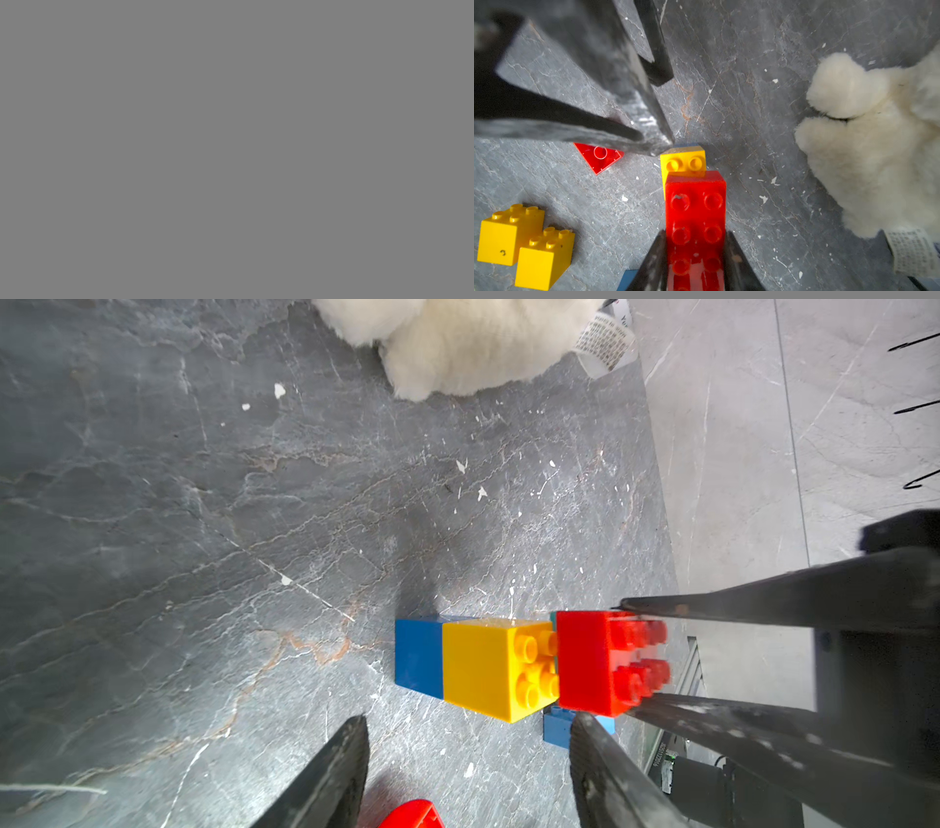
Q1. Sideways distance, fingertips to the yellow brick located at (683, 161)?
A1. 0.4 inches left.

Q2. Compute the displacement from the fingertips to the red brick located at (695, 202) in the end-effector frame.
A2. 0.1 inches left, then 1.2 inches up, then 0.1 inches back.

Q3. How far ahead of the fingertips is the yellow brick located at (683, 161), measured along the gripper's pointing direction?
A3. Around 1.0 inches.

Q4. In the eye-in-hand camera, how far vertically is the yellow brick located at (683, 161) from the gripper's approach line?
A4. 1.3 inches up.

